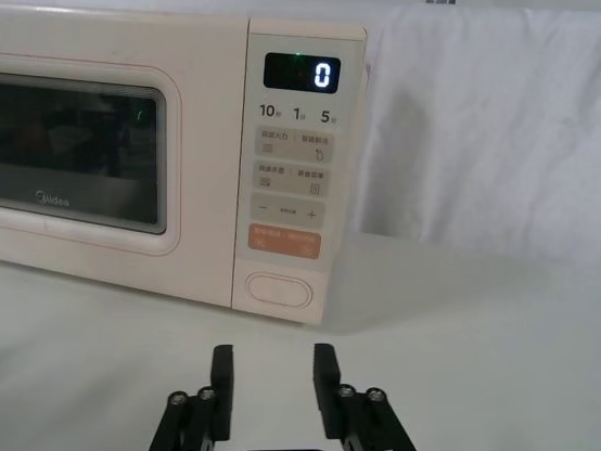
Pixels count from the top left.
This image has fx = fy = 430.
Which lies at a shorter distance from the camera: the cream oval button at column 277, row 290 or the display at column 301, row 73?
display
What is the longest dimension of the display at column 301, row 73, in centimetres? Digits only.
5.2
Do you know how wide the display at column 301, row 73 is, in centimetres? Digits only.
2.5
